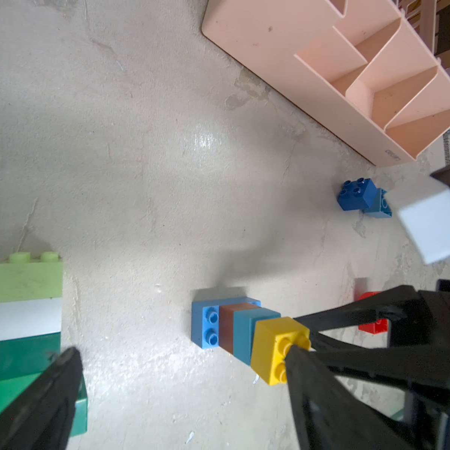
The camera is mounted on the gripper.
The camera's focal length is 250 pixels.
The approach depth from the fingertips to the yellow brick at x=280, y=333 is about 4 cm.
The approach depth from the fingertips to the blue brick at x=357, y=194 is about 22 cm.
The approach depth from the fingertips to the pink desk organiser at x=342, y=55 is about 22 cm.
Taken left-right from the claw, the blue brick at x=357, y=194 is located 20 cm to the right.
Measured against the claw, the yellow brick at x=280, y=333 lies right.
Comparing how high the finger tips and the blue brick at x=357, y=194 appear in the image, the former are lower.
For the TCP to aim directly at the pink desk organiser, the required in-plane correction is 15 cm to the right and 11 cm up.
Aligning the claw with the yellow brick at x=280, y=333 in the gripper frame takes 5 cm to the right and 4 cm down.
